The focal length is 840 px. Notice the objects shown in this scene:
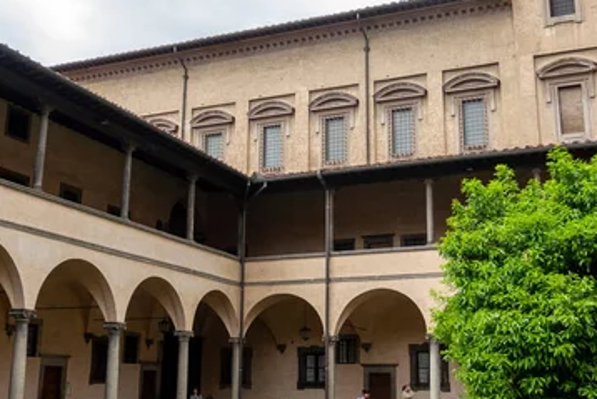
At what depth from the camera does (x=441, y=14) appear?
2809cm

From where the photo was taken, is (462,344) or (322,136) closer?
(462,344)

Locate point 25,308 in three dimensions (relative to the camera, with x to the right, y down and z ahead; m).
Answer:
(-5.71, 2.27, 17.60)

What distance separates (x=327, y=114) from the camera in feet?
97.2

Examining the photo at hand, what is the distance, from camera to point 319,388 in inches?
1103

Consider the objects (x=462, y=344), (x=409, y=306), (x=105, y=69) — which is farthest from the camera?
(x=105, y=69)

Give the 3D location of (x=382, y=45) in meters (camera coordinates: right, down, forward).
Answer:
(2.93, -5.33, 28.97)

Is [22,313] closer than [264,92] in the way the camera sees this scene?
Yes

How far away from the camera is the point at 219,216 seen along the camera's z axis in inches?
1183

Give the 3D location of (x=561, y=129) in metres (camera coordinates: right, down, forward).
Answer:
(8.12, -2.17, 25.84)

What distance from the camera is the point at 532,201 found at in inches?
551

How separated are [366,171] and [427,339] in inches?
206

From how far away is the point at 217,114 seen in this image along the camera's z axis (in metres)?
31.1

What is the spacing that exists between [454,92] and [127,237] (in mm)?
12485

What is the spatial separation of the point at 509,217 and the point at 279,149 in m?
17.3

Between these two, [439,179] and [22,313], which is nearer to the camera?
[22,313]

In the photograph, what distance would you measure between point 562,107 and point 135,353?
15.6 meters

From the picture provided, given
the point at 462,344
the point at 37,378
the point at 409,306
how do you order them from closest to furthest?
the point at 462,344 < the point at 37,378 < the point at 409,306

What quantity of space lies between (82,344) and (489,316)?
1514cm

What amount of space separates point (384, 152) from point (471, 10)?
18.1 ft

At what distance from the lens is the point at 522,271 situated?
13.1m

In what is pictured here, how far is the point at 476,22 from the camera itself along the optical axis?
2778 centimetres

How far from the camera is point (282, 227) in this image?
2911cm
